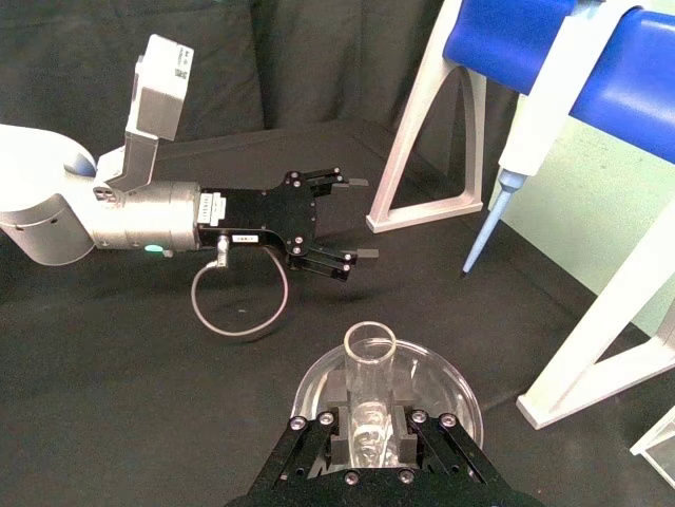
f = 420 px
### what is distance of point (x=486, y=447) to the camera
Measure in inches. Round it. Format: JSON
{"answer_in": 13}

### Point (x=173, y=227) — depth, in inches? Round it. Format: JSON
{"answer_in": 13}

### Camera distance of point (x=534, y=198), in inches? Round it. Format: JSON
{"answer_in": 34}

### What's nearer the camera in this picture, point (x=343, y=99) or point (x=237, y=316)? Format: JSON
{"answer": "point (x=237, y=316)"}

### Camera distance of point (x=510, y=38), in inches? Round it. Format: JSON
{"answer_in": 13}

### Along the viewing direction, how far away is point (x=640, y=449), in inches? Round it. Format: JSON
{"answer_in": 12}

